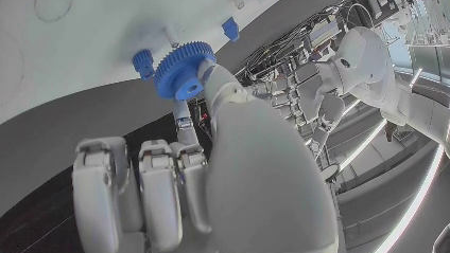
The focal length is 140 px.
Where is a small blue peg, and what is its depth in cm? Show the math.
Location: (143, 61)
Edges: (143, 50), (143, 78)
Size in the image = 78 - 50 = 28 px
Physical size ≈ 2.4 cm
Depth = focal length * physical size / size in the image = 140 * 2.4 / 28 = 12.0 cm
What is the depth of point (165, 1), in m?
0.09
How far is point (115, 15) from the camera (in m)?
0.07
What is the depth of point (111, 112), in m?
0.19
